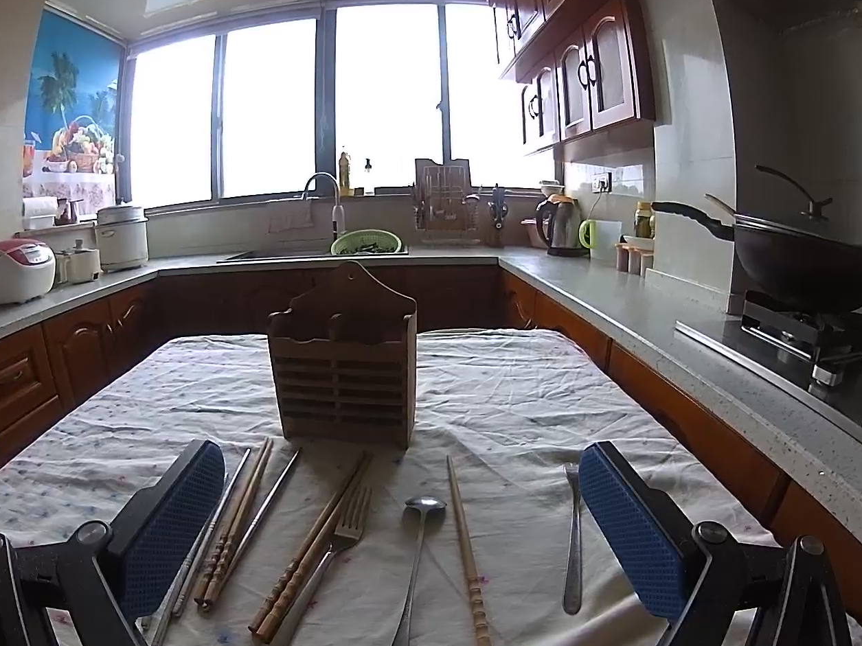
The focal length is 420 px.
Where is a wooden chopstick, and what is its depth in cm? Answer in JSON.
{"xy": [328, 515], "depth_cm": 31.9}
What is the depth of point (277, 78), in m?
2.082
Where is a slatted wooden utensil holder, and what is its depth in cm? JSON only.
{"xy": [343, 345], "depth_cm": 40.7}
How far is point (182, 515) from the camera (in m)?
0.077
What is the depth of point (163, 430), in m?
0.438
